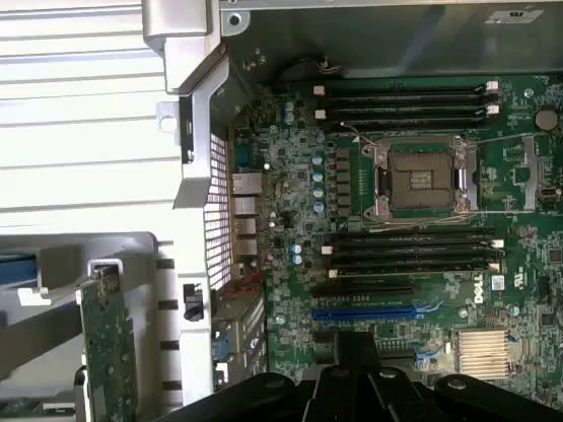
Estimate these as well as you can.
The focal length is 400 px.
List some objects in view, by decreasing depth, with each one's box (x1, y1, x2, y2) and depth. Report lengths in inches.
- silver heatsink: [459, 329, 509, 380], 14.0 in
- black cable: [268, 54, 341, 87], 12.8 in

